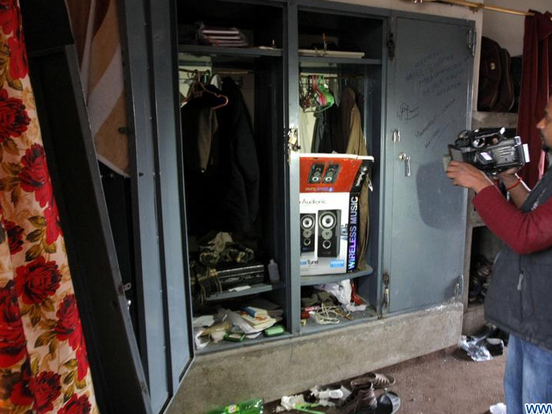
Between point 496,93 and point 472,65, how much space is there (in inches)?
11.5

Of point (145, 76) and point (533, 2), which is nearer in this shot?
point (145, 76)

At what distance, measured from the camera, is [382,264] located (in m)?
2.32

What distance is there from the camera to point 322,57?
6.77 ft

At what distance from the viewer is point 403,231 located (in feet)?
7.62

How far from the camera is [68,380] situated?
950 millimetres

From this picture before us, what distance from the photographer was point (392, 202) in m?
2.27

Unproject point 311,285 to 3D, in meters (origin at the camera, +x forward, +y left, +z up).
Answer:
(2.56, -0.21, -0.47)

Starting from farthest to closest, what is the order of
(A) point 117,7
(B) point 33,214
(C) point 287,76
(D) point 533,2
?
1. (D) point 533,2
2. (C) point 287,76
3. (A) point 117,7
4. (B) point 33,214

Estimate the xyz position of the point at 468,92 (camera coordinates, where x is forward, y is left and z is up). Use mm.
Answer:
(2329, -1088, 647)

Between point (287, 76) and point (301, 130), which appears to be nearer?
point (287, 76)

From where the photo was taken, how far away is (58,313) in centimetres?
92

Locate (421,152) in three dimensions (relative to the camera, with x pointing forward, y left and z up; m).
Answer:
(2.29, -0.80, 0.30)

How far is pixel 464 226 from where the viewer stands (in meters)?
2.46

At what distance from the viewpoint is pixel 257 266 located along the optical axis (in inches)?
86.2

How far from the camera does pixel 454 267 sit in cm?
248

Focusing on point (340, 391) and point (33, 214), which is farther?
point (340, 391)

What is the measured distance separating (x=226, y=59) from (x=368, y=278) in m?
1.44

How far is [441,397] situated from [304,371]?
2.34ft

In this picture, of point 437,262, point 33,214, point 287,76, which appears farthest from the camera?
point 437,262

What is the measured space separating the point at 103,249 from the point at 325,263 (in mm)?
1463

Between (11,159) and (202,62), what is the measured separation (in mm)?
1562

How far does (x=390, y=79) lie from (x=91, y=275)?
5.64ft
